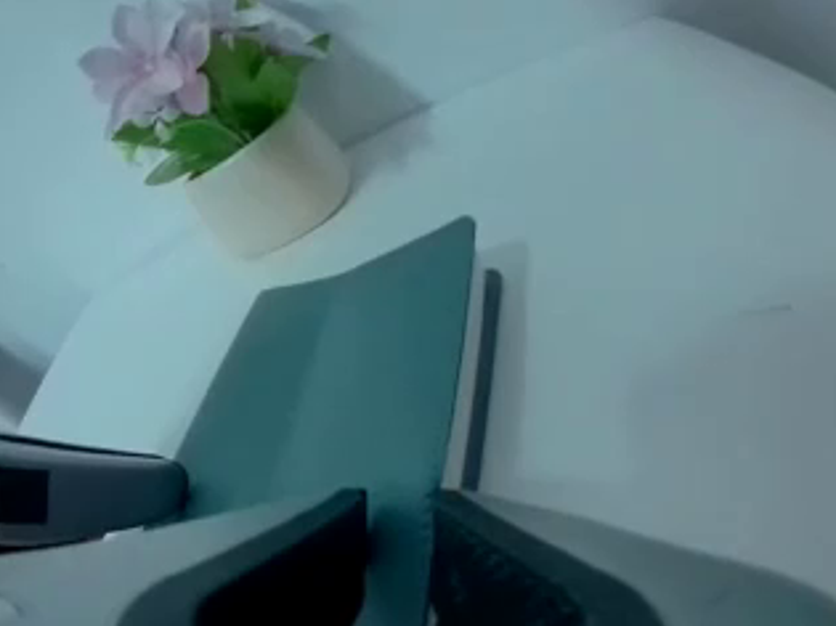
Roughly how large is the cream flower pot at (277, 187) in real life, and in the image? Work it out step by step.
True size ≈ 12.1 cm
Edge pixels: (210, 234), (335, 143)
Size in pixels = √((335 - 210)² + (234 - 143)²) = 155 px
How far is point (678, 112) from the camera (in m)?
0.20
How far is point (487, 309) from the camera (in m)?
0.17
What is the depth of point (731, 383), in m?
0.10
